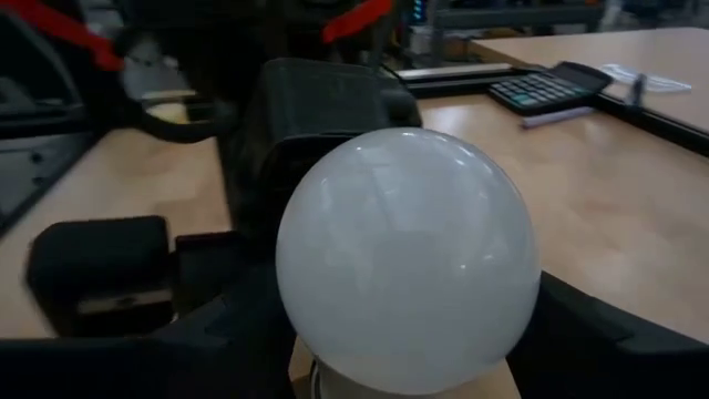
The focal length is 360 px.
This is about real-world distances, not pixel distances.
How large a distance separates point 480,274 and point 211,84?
15.1 cm

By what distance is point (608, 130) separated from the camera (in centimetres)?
47.4

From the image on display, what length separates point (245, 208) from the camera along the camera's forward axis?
0.484 ft

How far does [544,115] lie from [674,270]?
0.293 metres

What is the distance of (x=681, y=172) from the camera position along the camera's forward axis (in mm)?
379

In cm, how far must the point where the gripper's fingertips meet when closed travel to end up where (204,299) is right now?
6.9

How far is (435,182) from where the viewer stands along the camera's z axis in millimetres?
69

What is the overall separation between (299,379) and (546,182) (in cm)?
30.7

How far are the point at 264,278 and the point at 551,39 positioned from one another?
118.6 centimetres

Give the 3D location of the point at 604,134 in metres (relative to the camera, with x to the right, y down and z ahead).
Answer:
(0.319, -0.086, 0.464)

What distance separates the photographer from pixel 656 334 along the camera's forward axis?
0.197ft

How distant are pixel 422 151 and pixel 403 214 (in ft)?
0.049

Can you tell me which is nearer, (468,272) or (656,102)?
(468,272)

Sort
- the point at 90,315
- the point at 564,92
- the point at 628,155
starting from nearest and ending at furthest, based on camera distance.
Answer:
the point at 90,315
the point at 628,155
the point at 564,92

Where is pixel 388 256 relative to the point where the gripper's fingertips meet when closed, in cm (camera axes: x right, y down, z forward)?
(-0.5, -0.9, -4.5)

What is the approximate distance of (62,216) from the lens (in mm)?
343

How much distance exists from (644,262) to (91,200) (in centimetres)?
50.3

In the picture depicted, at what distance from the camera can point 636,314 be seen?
0.232m

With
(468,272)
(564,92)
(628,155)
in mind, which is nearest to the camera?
(468,272)

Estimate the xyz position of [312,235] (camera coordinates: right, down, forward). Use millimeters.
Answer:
(-9, 7, 69)

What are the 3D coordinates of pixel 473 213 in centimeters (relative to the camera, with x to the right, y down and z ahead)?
(2.1, 0.2, 6.7)

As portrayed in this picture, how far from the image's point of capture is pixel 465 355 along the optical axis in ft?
0.215

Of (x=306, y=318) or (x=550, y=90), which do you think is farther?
(x=550, y=90)

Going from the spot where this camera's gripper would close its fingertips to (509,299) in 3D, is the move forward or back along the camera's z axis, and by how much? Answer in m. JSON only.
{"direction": "back", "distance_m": 0.042}

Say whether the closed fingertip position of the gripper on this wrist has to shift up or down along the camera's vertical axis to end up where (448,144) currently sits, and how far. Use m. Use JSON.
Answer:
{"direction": "up", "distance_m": 0.030}

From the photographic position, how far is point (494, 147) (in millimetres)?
440
